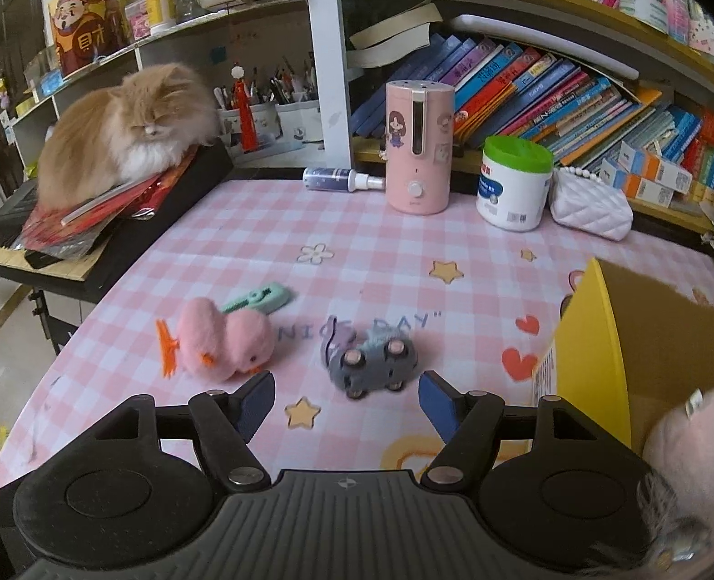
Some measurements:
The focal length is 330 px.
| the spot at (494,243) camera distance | 15 inches |
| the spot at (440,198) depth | 16 inches |
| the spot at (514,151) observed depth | 14 inches |
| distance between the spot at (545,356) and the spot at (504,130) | 15 inches |
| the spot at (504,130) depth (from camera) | 18 inches |
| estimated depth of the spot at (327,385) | 10 inches |
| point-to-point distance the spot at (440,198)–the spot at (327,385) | 11 inches |
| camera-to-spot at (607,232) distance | 14 inches |
